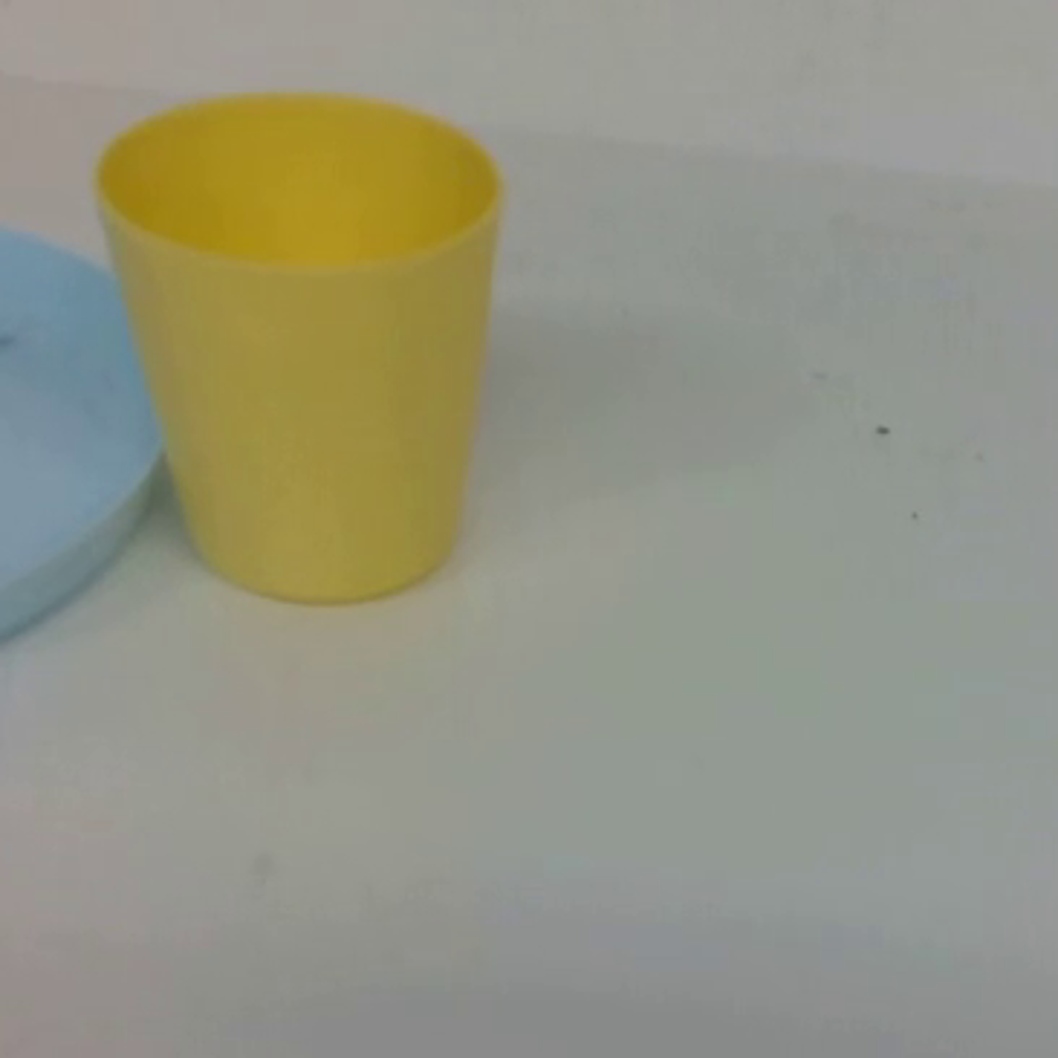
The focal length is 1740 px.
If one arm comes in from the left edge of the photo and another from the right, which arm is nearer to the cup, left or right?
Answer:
left
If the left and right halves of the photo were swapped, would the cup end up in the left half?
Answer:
no
